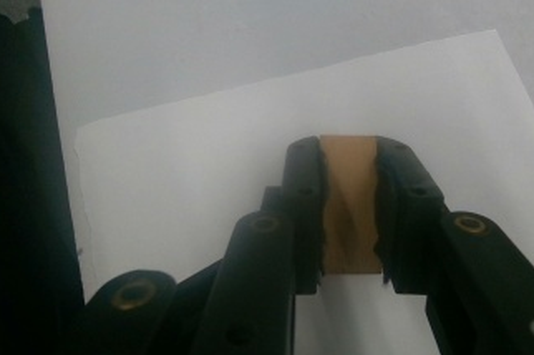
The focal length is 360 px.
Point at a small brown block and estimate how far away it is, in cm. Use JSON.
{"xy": [349, 150], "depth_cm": 9.7}
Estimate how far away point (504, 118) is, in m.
0.12
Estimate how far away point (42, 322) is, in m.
0.11
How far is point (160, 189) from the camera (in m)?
0.11
